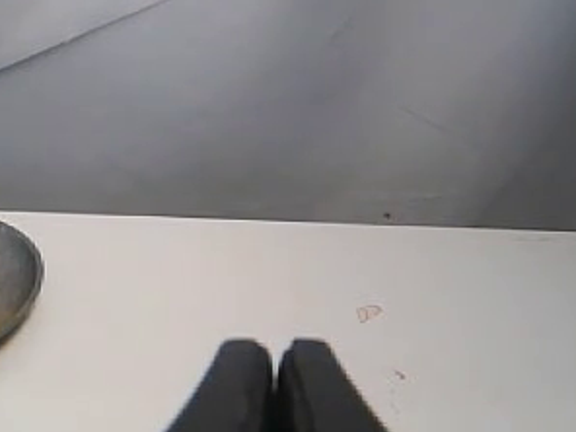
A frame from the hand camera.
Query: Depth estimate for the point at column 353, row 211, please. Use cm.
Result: 101.5 centimetres
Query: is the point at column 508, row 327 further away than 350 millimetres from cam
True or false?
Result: true
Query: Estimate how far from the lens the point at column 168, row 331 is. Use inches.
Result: 22.5 inches
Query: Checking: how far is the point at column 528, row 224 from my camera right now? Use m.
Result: 1.025 metres
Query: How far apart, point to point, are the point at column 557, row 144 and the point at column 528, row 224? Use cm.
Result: 9.3 centimetres
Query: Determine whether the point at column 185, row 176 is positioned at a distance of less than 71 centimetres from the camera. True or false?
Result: false
